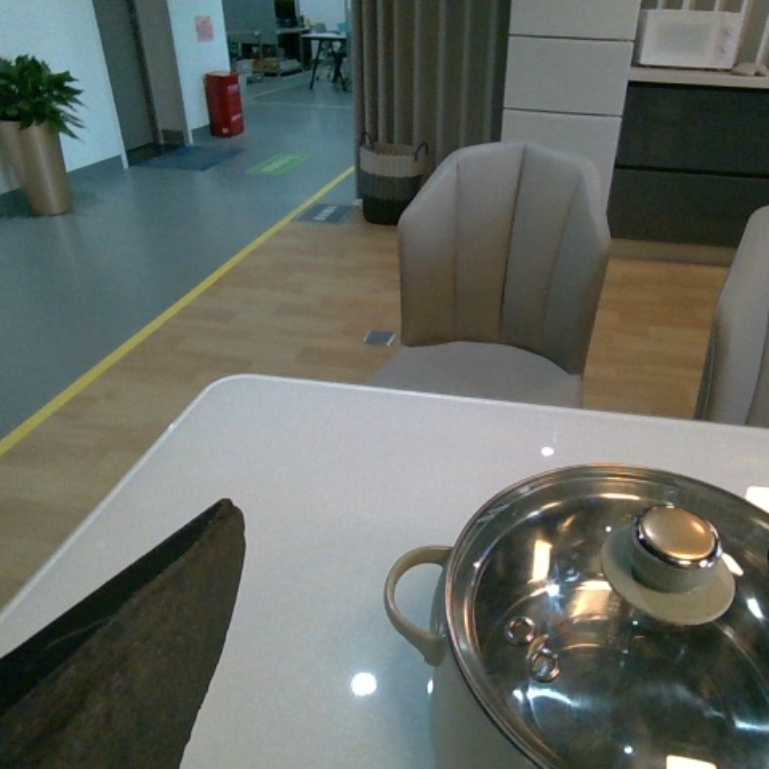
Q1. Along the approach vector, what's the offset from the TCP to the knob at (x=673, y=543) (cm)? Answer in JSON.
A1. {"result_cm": 16.2}

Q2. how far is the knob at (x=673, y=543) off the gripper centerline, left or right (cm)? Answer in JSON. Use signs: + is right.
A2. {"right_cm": 10.6}

